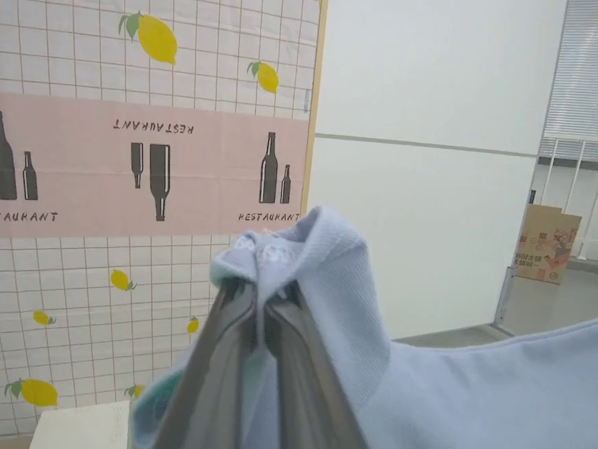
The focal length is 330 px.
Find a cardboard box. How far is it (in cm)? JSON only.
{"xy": [551, 226], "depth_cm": 234.1}
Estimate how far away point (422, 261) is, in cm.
133.6
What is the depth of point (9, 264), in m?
0.725
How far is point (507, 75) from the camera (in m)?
1.224
